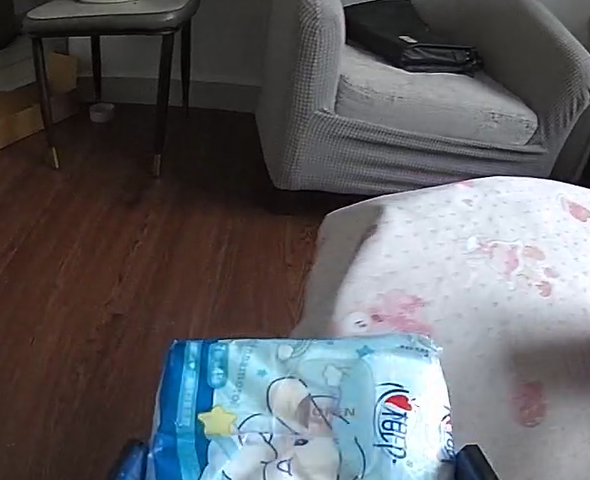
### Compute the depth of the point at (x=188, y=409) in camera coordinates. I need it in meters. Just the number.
0.110

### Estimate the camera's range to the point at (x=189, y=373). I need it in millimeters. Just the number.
117

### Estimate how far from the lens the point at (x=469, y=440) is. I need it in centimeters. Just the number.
18.8

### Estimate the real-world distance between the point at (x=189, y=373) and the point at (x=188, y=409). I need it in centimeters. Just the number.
1.0

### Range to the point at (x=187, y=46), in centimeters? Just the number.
146.7

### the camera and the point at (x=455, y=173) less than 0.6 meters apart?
no

